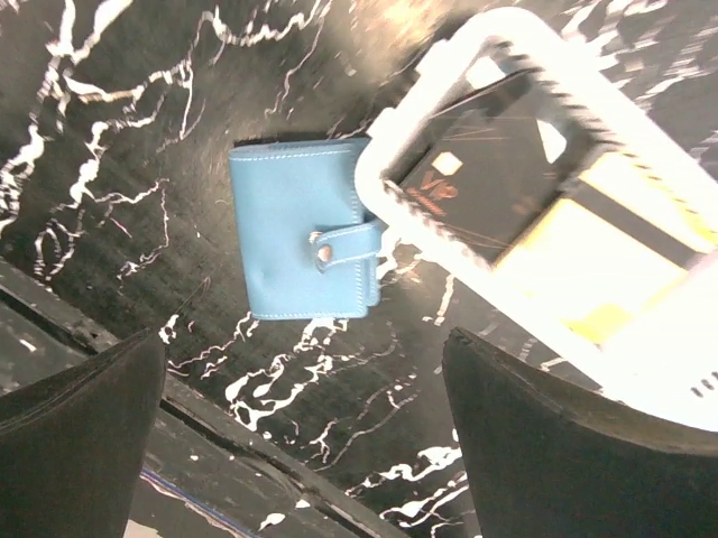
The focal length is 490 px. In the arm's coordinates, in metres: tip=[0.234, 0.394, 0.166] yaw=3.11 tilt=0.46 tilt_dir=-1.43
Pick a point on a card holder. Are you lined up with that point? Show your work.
Card holder: pixel (310, 232)
Where the gripper would land: (322, 211)
Offset right in the picture ≈ -0.007 m
Offset up in the picture ≈ -0.012 m
Picture right, in the arm's axes = (cos(yaw), sin(yaw)) = (cos(3.11), sin(3.11)) = (-1.000, 0.032)
Picture up, in the arm's axes = (-sin(yaw), cos(yaw)) = (-0.032, -1.000)
Move = offset right × picture right + offset up × picture up = -0.007 × (-1.000, 0.032) + (-0.012) × (-0.032, -1.000) = (0.007, 0.012) m
New position = tip + move = (0.234, 0.394) + (0.007, 0.012) = (0.241, 0.406) m
Length of the move = √(0.007² + 0.012²) = 0.014 m
Lined up (within 0.02 m)? 0.014 < 0.02, so yes
